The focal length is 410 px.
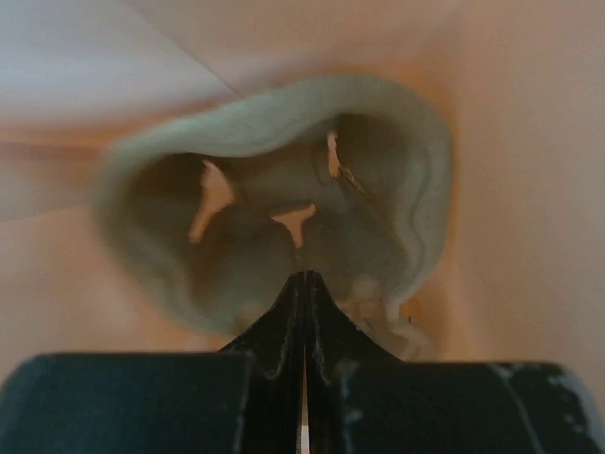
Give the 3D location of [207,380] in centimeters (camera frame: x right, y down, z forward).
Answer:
(-0.8, 1.2, 3.3)

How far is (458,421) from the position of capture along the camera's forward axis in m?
0.03

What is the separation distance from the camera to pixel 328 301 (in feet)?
0.37

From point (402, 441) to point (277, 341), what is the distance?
0.186ft

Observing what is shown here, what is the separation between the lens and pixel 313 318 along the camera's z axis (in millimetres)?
99

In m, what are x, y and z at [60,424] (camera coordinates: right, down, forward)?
(-0.018, 0.015, 0.031)

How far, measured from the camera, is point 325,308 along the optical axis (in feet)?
0.35

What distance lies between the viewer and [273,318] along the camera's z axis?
99 millimetres

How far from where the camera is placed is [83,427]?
0.100ft

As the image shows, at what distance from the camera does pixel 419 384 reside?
3.2 cm

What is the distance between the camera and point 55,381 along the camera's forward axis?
0.108ft

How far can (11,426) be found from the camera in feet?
0.10

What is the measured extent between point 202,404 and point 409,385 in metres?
0.02

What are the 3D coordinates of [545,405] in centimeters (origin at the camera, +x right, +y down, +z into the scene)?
(1.9, 1.4, 3.1)
